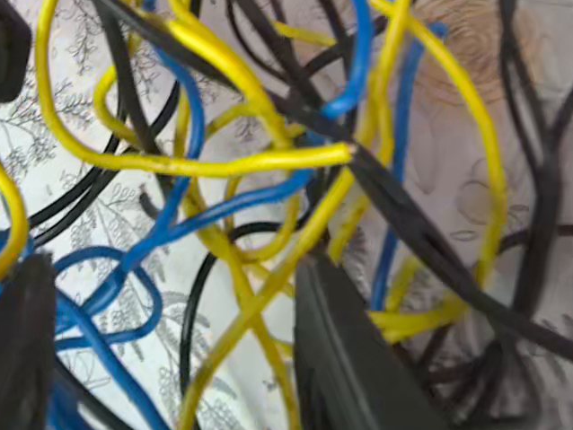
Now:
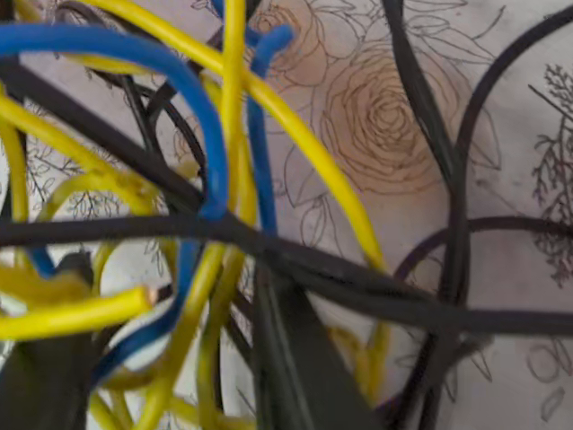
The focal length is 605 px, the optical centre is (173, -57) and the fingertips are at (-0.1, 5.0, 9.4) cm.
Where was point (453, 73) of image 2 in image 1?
[530, 11]
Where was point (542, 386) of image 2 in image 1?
out of view
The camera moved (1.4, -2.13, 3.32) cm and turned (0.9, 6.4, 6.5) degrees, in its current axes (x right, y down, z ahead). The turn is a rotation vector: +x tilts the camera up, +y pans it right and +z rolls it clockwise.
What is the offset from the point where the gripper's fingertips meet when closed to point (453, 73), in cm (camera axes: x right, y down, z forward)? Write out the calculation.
Same point in image 1: (530, 11)
Lens distortion: small
Corrected for the turn = (530, 11) rotated by (-0.9, -6.4, -6.5) degrees = (450, -18)
Parallax in y = -18 - 73 = -91 px
Pixels from centre = -18 - (-57) = 39 px
Depth = (focal length · move down - pixels from centre · move ahead) / parallax = (605 · (-2.13) - 39 · 3.32) / (-91) = (-1288.65 - 129.48) / (-91) = -1418.13 / (-91) = 15.6 cm
Right of the camera ≈ 7.2 cm
Down from the camera ≈ 3.1 cm
Offset = (right, down, depth) - fingertips = (7.2, 3.1, 15.6) - (-0.1, 5.0, 9.4) = (7.3, -1.9, 6.2) cm
Between the fingers? no
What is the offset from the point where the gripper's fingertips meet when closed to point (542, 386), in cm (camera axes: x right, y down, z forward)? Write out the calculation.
Same point in image 1: out of view, so can't triangulate
Depth by eye ≈ 12.7 cm
Right of the camera ≈ 7.8 cm
Down from the camera ≈ 8.7 cm
Offset = (right, down, depth) - fingertips = (7.8, 8.7, 12.7) - (-0.1, 5.0, 9.4) = (7.9, 3.7, 3.3) cm
Between the fingers? no
